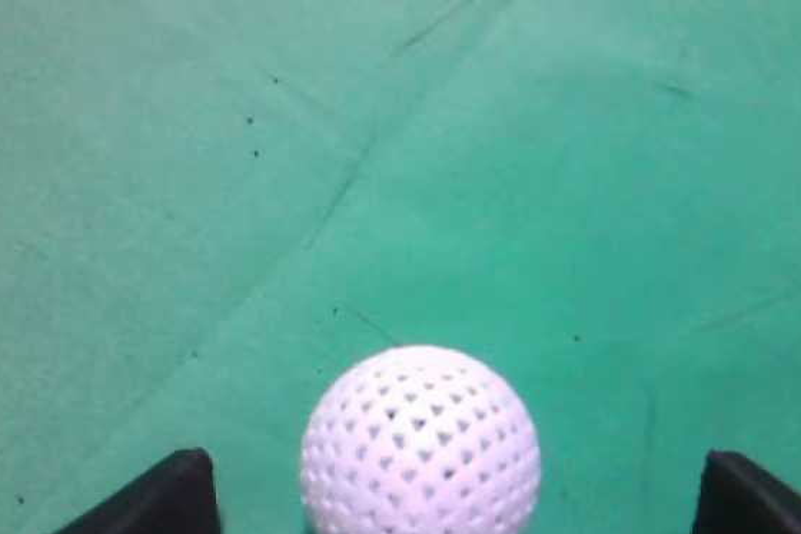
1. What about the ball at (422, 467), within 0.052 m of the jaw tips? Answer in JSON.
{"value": true}
